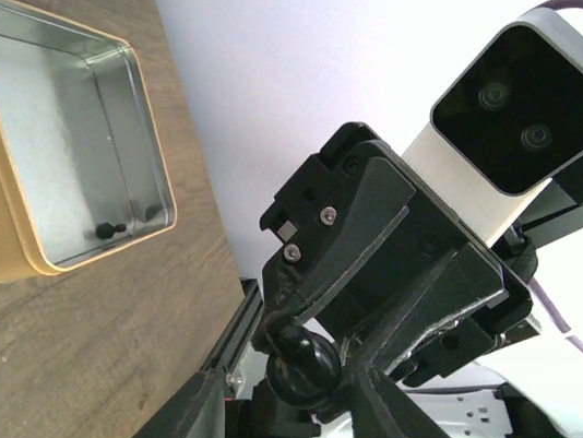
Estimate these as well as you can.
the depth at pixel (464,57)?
Approximately 60.3cm.
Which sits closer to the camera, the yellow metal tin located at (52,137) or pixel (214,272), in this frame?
The yellow metal tin located at (52,137) is closer to the camera.
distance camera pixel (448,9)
Roughly 58.9cm.
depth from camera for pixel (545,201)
That's 22.3cm.
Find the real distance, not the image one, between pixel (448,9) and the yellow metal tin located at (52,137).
About 51.8cm.
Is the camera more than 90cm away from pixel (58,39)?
No
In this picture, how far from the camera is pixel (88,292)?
Approximately 37.5cm.
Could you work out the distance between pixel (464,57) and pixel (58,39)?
Straight line: 50.3cm.
